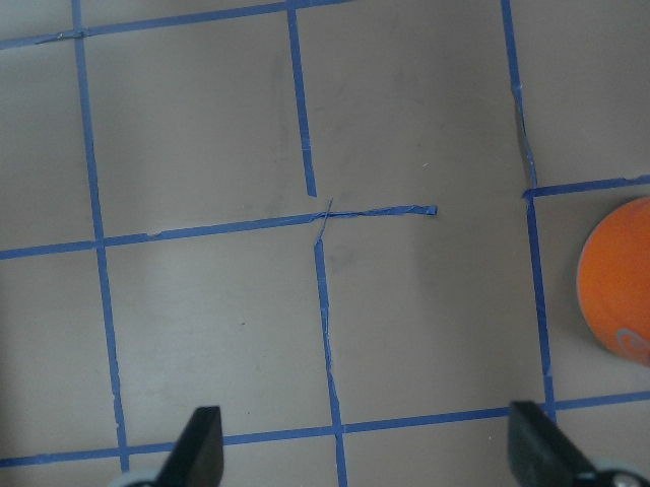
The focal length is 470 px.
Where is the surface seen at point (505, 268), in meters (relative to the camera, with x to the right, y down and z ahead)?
(0.195, 0.032, 0.526)

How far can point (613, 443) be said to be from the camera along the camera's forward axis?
52.5 cm

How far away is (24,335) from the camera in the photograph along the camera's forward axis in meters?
0.539

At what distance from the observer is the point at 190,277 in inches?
21.04

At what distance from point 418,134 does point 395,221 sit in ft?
0.332

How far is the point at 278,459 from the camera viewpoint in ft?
1.756

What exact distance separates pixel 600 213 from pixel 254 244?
38.9 cm

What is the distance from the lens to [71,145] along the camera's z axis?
0.535 meters

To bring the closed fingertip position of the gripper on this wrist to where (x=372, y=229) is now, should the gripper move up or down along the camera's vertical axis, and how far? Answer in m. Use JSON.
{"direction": "up", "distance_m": 0.072}

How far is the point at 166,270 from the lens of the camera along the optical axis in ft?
1.755

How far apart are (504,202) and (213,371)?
0.380m

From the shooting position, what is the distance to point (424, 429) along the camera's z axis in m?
0.531

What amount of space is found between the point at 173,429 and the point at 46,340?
0.587 feet

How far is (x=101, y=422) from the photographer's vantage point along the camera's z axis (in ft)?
1.769

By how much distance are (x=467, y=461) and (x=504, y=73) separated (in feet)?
1.437

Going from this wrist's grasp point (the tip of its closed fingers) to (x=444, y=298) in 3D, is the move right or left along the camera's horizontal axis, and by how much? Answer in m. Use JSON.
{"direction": "right", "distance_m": 0.116}

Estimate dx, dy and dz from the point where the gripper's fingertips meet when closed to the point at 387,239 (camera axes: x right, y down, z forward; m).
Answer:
(0.053, -0.060, 0.369)

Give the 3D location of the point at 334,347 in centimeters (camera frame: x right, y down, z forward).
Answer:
(0.4, 12.2, 53.2)

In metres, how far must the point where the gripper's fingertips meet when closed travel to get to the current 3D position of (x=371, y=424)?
0.403

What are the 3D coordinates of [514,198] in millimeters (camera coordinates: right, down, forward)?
(205, -47, 524)

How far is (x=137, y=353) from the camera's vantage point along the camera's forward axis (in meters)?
0.537

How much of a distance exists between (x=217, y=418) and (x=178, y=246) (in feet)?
1.379
